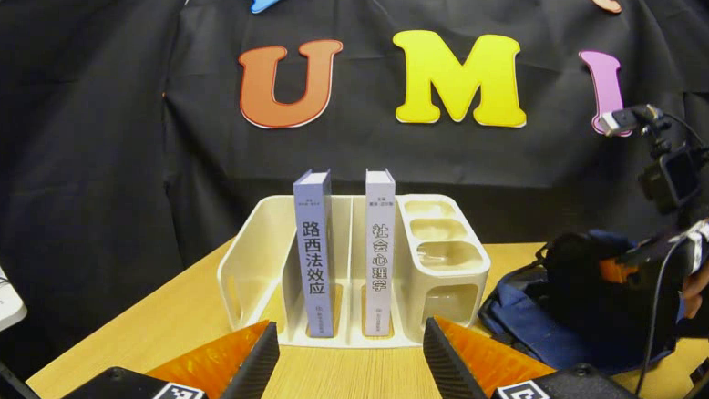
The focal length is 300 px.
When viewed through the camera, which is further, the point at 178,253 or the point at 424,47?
the point at 178,253

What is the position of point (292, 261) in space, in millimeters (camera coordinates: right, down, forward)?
(-79, 91, 358)

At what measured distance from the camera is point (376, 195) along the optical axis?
311mm

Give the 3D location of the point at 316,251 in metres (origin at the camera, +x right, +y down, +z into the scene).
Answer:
(-0.043, 0.068, 0.323)

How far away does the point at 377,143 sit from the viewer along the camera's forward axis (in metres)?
0.713

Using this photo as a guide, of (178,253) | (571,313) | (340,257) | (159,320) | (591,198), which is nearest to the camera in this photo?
(571,313)

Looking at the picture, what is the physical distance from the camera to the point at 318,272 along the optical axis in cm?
33.0

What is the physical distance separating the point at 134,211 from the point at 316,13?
2.771ft

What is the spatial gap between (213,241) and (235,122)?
1.361 ft

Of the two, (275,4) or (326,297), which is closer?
(326,297)

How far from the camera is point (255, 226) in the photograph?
1.443 feet

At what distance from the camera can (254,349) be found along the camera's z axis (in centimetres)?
10.8

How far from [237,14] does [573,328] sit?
3.889ft

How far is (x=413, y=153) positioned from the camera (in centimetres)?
70.1

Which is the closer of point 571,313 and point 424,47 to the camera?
point 571,313

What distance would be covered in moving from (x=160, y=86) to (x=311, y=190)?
2.621 feet

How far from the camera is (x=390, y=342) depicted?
333mm

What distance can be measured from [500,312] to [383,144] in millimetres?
516

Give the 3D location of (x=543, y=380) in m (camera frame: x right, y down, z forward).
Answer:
(0.065, 0.069, 0.063)

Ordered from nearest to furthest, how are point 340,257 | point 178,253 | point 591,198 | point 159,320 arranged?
point 159,320
point 340,257
point 591,198
point 178,253

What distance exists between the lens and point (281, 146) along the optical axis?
2.410 ft

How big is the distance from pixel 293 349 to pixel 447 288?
0.215m

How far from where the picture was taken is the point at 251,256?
414mm
